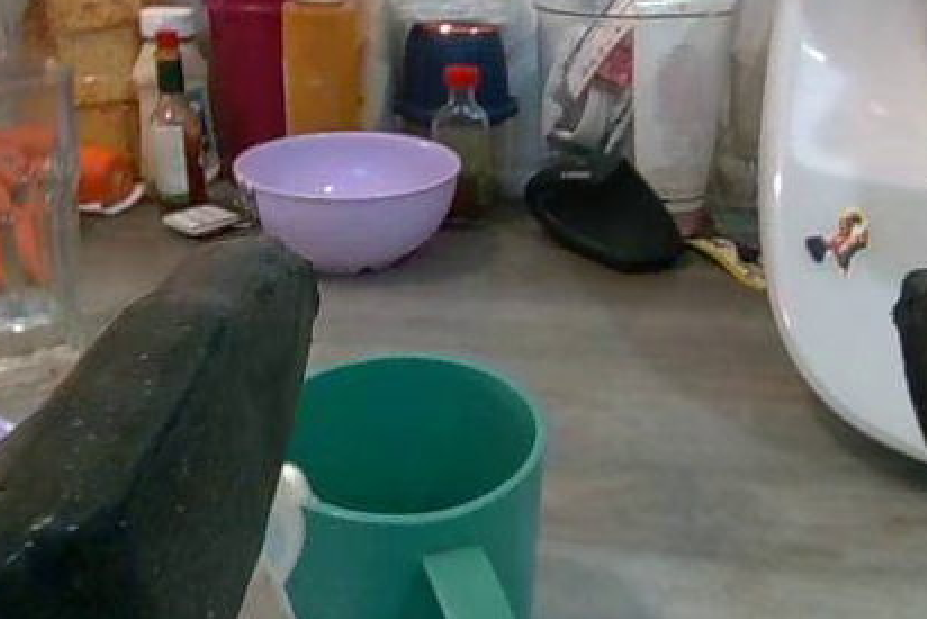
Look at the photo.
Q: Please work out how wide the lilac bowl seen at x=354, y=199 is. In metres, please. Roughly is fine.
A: 0.11
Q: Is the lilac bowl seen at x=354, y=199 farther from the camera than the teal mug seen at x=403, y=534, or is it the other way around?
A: lilac bowl
